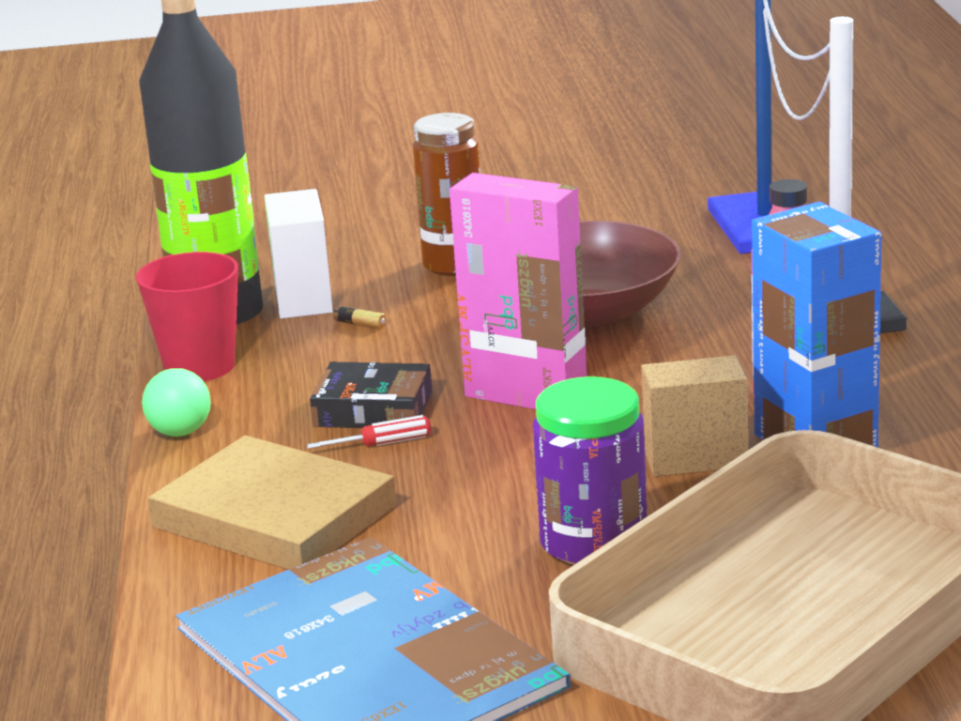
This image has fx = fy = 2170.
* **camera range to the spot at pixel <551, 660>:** 1.49 m.
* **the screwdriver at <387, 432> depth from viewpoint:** 1.79 m.
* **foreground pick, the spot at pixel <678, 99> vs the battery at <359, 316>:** The battery at <359, 316>.
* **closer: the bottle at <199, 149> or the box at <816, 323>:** The box.
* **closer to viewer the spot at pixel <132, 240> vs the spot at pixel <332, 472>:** The spot at pixel <332, 472>.
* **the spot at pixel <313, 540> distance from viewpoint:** 1.62 m.
